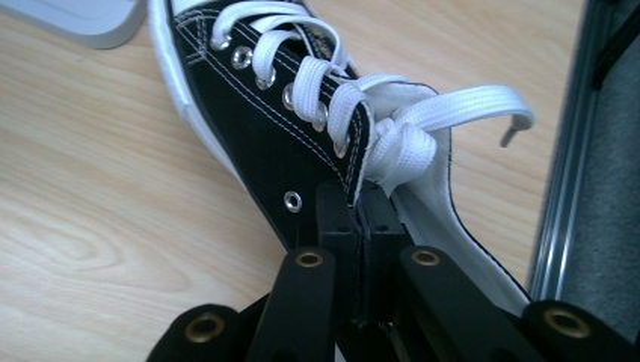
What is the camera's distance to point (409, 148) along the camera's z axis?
0.310 feet

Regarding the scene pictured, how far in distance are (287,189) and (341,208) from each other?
3.1 centimetres

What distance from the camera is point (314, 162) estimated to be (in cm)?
11.4

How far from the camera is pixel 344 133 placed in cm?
10.1

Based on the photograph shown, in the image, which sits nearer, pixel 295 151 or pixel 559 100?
pixel 295 151

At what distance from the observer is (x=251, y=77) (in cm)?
11.5

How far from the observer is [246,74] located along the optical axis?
115mm

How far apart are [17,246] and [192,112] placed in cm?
12.3

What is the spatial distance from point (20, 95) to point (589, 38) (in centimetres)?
37.0

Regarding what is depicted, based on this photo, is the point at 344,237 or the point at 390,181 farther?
the point at 390,181

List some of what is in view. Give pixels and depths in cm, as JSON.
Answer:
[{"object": "metal rail", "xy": [574, 151], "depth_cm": 21.9}]

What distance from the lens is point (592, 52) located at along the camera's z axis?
23.7 cm

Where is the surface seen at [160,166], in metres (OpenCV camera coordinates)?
(-0.087, -0.008, 0.180)

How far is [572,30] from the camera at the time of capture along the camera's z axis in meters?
0.24

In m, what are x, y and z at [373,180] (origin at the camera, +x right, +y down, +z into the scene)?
(0.019, 0.000, 0.112)

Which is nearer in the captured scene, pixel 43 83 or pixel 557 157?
pixel 43 83

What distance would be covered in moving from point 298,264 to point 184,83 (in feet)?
0.29

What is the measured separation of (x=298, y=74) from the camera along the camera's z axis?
107 mm
